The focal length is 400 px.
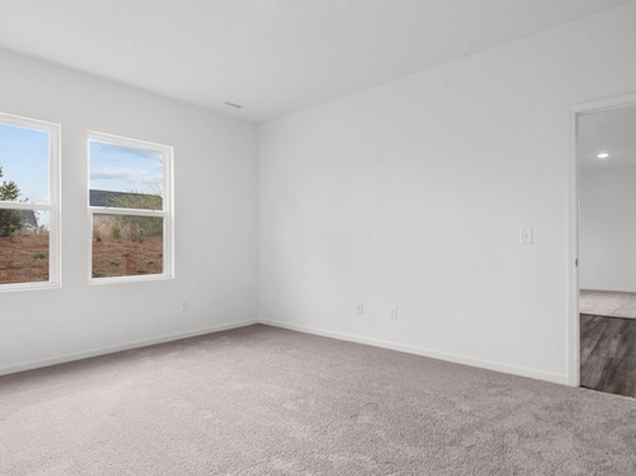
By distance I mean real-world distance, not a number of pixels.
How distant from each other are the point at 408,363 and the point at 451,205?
153cm

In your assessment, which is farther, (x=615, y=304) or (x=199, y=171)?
(x=615, y=304)

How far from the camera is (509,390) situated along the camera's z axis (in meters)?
3.00

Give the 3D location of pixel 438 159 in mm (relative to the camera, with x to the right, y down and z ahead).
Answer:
(1155, -758, 3871)

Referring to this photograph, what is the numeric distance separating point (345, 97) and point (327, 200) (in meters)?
1.21

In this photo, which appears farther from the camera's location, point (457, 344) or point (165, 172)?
point (165, 172)

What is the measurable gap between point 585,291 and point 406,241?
7460mm

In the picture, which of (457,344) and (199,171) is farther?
(199,171)

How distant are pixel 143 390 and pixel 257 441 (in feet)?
4.09

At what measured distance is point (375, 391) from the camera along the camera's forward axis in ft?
9.77

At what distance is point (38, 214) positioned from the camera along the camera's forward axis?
141 inches

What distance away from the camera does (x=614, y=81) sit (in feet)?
9.70

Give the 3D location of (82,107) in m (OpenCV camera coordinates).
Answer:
(-2.30, -1.27, 3.81)

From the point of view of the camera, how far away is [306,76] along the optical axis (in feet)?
13.2

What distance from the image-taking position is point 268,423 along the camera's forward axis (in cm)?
245

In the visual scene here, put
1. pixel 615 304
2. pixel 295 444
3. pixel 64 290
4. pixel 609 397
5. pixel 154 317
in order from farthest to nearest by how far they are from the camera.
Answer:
pixel 615 304 > pixel 154 317 > pixel 64 290 > pixel 609 397 > pixel 295 444

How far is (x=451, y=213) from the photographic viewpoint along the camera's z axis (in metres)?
3.79

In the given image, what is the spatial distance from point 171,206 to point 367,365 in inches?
111

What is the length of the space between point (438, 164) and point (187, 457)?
3.19 metres

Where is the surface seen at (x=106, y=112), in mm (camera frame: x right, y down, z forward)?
(-2161, -1278, 3981)

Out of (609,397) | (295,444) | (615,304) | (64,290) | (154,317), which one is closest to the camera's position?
(295,444)

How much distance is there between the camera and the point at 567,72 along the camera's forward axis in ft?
10.3

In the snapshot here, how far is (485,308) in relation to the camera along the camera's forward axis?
3563 millimetres
